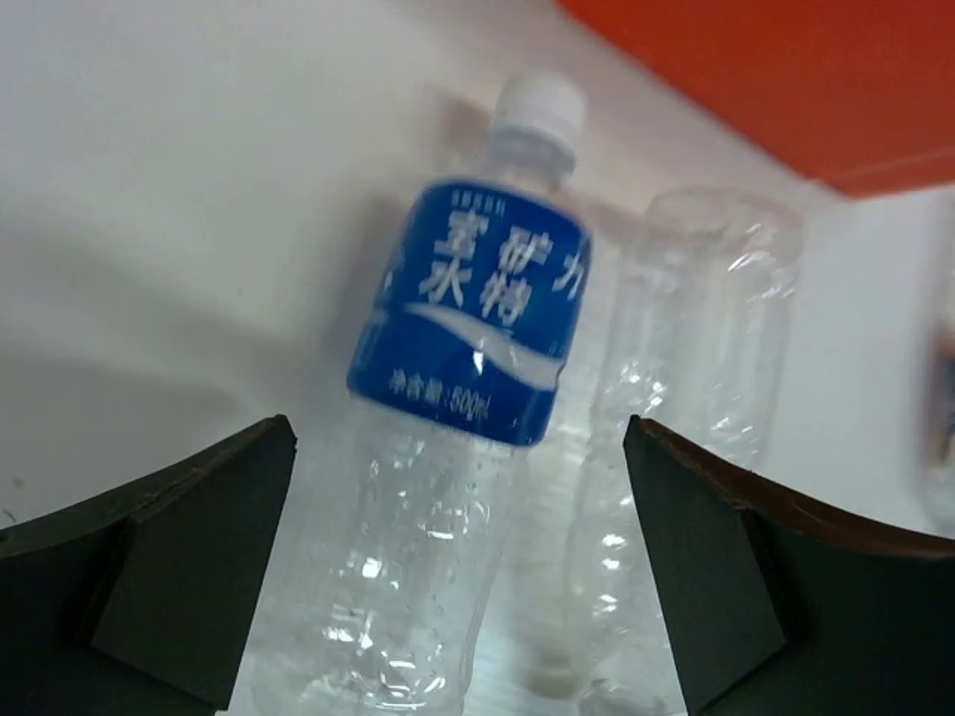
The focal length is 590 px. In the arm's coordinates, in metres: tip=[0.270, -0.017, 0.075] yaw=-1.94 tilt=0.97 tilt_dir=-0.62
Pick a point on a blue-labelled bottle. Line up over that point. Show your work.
Blue-labelled bottle: pixel (463, 349)
Where the gripper would land: (399, 419)
Gap right in the image ≈ 0.005 m
Gap up in the image ≈ 0.021 m
Image right, in the arm's axes = (cos(yaw), sin(yaw)) = (cos(-1.94), sin(-1.94)) = (-0.361, -0.933)
Image up, in the arm's axes = (-sin(yaw), cos(yaw)) = (0.933, -0.361)
Move = gap right × image right + gap up × image up = 0.005 × (-0.361, -0.933) + 0.021 × (0.933, -0.361) = (0.018, -0.012) m
Target = tip + move = (0.270, -0.017) + (0.018, -0.012) = (0.288, -0.029) m
Distance to move = √(0.018² + (-0.012)²) = 0.022 m
Already lined up (within 0.02 m)? 0.022 ≥ 0.02, so no
